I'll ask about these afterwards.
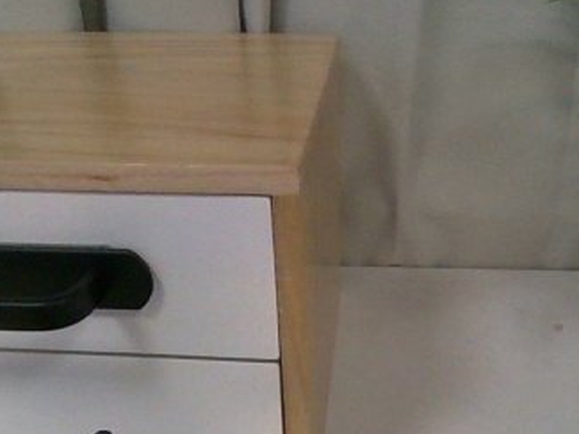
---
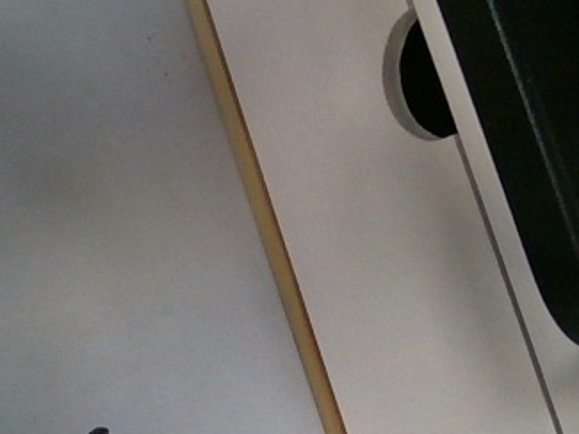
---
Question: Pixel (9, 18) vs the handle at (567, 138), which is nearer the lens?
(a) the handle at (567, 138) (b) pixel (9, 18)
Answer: a

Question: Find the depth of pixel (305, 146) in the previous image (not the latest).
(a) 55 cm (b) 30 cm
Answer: b

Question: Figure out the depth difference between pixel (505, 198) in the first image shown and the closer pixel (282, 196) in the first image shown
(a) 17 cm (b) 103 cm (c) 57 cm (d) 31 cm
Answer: d

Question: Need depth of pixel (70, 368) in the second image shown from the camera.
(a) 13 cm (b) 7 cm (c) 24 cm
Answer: c

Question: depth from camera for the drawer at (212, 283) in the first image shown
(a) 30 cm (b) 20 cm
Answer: a

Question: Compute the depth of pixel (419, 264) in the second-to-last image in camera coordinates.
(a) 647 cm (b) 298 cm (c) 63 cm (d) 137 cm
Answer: c

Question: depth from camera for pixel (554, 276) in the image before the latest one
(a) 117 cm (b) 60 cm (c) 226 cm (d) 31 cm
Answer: b

